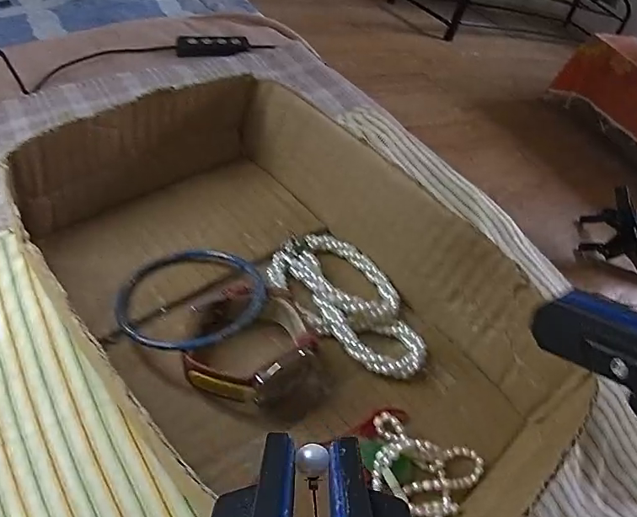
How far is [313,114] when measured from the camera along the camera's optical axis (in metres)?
0.293

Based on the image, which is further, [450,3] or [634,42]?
[450,3]

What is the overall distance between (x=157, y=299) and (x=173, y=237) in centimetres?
4.4

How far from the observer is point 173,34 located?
47.1 centimetres

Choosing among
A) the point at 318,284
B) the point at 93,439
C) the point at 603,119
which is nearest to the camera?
the point at 93,439

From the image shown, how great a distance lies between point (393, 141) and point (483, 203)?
84 mm

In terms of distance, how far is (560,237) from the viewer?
3.254 feet

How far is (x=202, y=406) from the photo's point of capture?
0.215 m

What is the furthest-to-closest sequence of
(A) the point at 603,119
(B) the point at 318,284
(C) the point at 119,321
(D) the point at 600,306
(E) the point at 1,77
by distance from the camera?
(A) the point at 603,119 → (E) the point at 1,77 → (B) the point at 318,284 → (C) the point at 119,321 → (D) the point at 600,306

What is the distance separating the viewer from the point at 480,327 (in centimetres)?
26.0

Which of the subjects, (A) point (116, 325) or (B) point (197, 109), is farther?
(B) point (197, 109)

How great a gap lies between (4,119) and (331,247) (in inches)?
10.32

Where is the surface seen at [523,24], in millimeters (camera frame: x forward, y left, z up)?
(2179, -974, 1143)

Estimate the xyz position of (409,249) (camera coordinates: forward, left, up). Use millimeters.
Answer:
(276, -49, 5)

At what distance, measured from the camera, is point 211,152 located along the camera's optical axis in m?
0.316

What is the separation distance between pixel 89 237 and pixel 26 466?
0.129m

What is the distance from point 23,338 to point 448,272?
0.709 ft

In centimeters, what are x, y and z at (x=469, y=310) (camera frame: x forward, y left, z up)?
(26.3, -7.9, -2.6)

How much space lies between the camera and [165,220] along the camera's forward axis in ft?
0.928

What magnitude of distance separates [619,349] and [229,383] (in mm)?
149

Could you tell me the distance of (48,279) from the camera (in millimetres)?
171

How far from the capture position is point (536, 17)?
241.1cm
